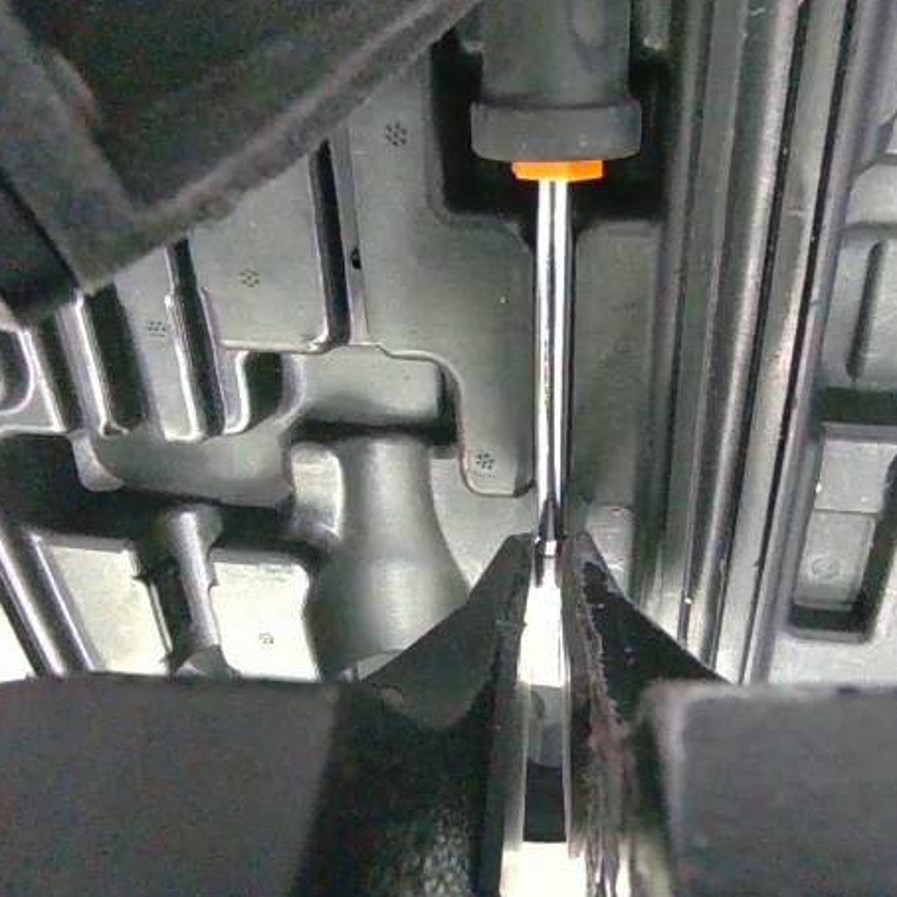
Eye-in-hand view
Q1. Is the part of the black tool case located at (876, 426) lost if only the left half of the frame is kept?
A: yes B: no
A1. A

Q2. Where should a robot be, right or left of the black tool case located at (876, 426), to pull it away from the side edge of the picture it's nearest?
A: left B: right
A2. A

